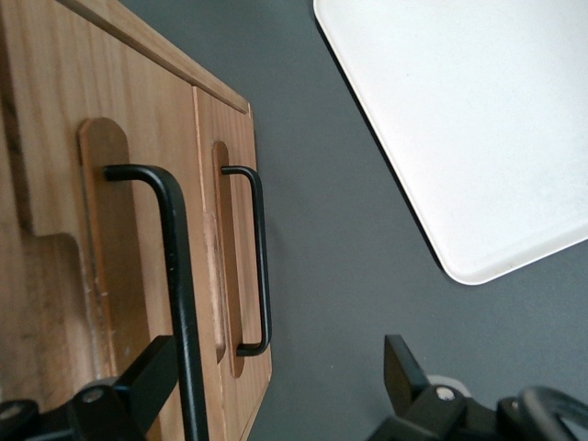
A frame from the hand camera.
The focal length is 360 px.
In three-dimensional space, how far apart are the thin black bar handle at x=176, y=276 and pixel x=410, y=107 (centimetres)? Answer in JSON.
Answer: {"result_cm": 33.5}
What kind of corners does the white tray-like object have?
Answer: Rounded corners
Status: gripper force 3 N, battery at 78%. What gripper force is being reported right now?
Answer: The reported gripper force is 3 N.
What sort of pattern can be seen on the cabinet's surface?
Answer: Natural wood grain
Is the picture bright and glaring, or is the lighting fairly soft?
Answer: Fairly soft and dim
